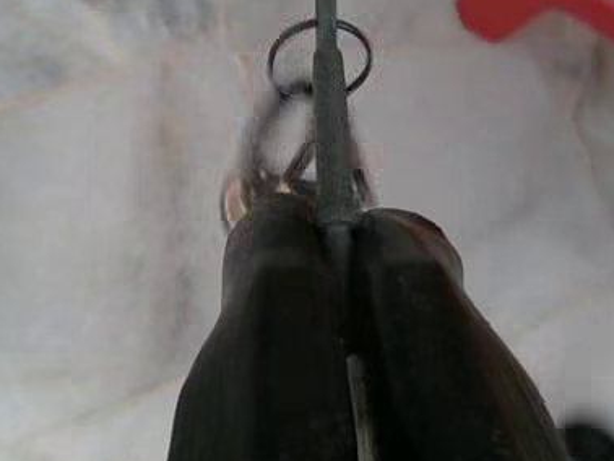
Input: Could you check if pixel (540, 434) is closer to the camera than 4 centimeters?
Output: No.
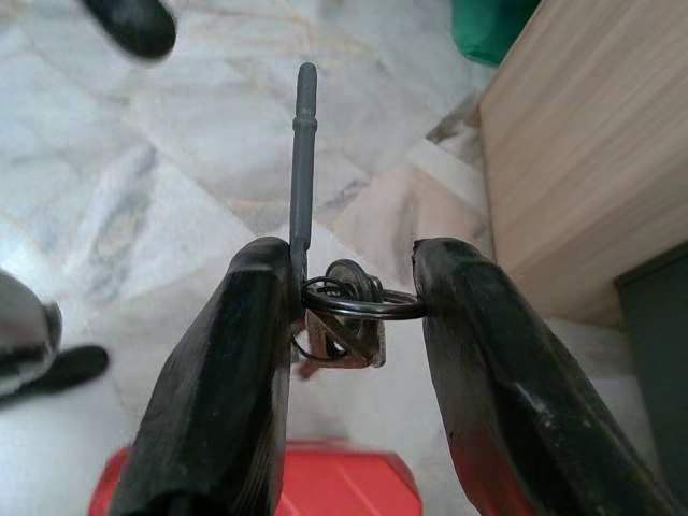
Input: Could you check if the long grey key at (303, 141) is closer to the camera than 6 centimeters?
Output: No.
